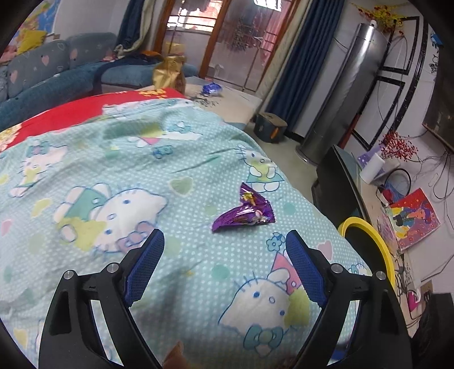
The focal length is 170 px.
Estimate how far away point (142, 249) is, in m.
0.09
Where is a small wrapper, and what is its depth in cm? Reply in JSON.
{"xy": [257, 215], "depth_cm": 19.0}
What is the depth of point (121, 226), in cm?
14.8
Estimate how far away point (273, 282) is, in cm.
15.6
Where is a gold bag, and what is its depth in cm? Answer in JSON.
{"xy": [167, 75], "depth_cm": 72.2}
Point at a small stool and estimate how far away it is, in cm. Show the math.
Position in the image: (270, 128)
Edge pixels: (255, 121), (283, 134)
Span in pixels = sqrt((283 - 255)**2 + (134 - 121)**2) = 31 px
True span ~ 32.6 cm
Depth = focal length * true span / span in pixels = 170 * 32.6 / 31 = 178.8 cm
